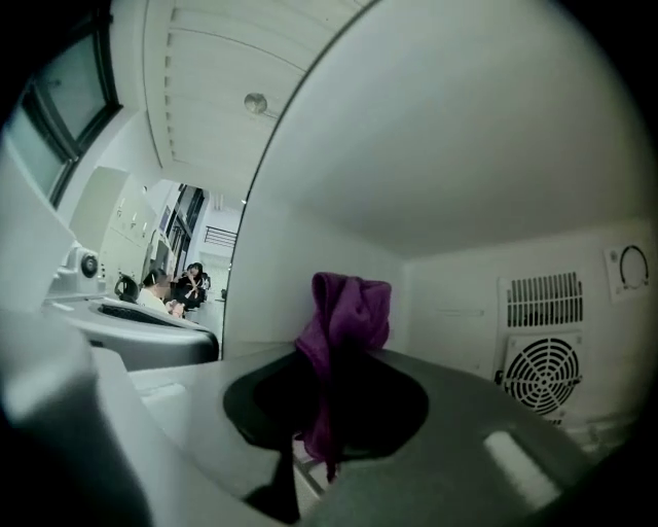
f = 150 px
Operator: Camera-to-white back wall near (463, 300) range? No need to be exact. Answer in a sentence.
Robot: From the lens, the white back wall near (463, 300) is about 0.14 m away.
Operator: Camera-to-purple cloth near (344, 310) range? No need to be exact. Answer in a sentence.
Robot: From the lens, the purple cloth near (344, 310) is about 0.09 m away.
Operator: Camera-to-point (245, 232) range? No need to be exact. Answer in a sentence.
Robot: From the lens, point (245, 232) is about 0.10 m away.
Operator: Camera-to-point (403, 247) range? No need to be exact. Answer in a sentence.
Robot: From the lens, point (403, 247) is about 0.16 m away.
Operator: Camera-to-point (452, 361) range? No need to be exact. Answer in a sentence.
Robot: From the lens, point (452, 361) is about 0.13 m away.
